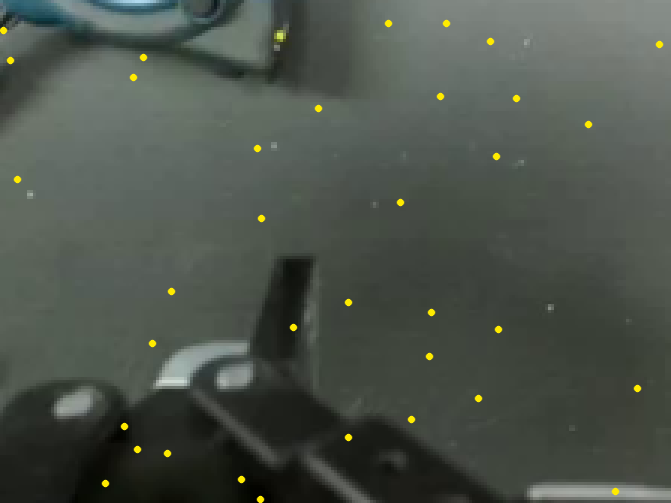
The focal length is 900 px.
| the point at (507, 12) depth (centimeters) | 20.8 |
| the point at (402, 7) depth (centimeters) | 21.0 |
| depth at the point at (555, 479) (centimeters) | 25.1 |
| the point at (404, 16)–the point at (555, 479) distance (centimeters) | 13.3 |
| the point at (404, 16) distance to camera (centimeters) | 21.1 |
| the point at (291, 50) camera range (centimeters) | 21.7 |
